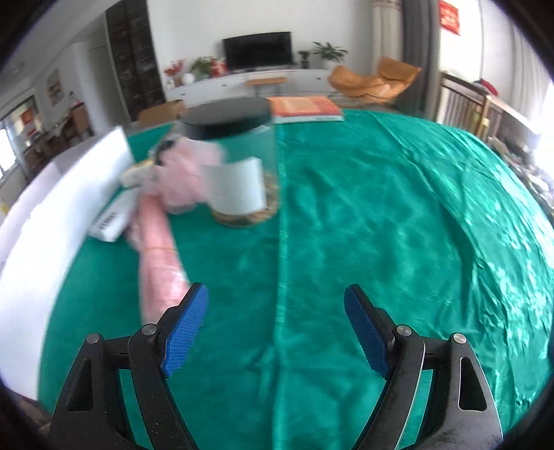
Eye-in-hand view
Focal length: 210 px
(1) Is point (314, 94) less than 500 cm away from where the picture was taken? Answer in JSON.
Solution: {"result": true}
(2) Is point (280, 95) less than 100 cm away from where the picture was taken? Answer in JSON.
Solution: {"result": false}
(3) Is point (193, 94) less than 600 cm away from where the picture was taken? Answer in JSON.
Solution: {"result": true}
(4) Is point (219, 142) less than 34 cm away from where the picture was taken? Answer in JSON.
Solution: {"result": true}
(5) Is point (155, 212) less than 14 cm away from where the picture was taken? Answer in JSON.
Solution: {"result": false}
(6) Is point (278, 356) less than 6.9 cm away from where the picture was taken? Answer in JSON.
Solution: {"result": false}
